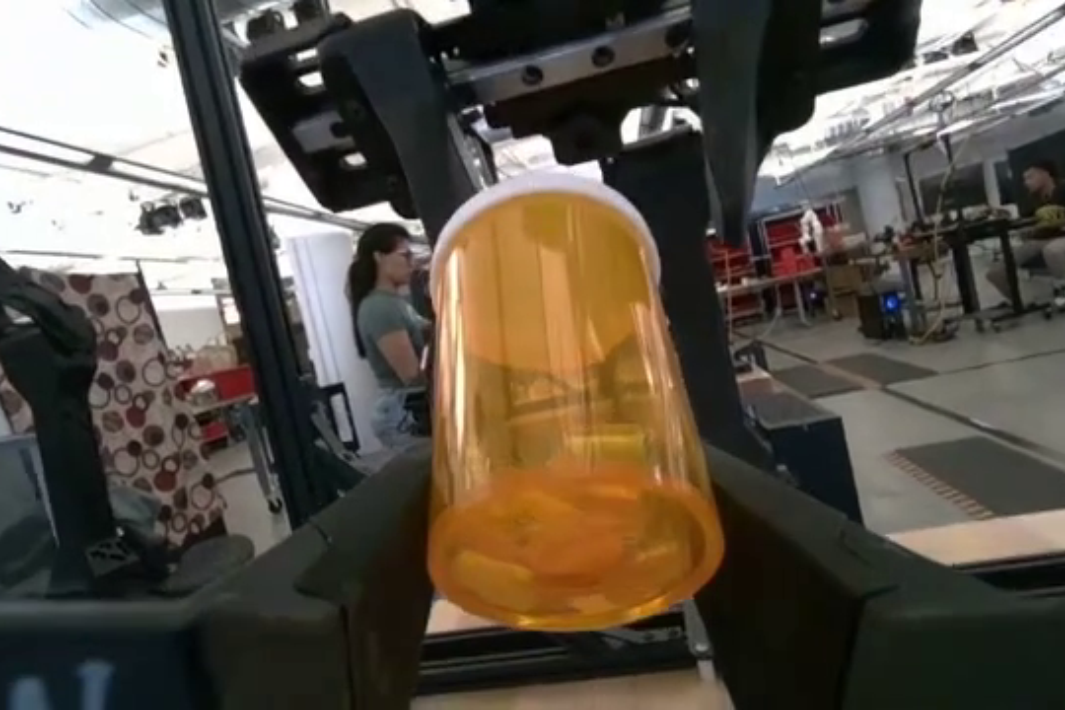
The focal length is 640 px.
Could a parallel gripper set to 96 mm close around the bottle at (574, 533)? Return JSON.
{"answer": true}

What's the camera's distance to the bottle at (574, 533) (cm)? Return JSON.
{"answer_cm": 8.6}

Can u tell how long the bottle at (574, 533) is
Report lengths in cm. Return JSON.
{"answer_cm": 7.7}

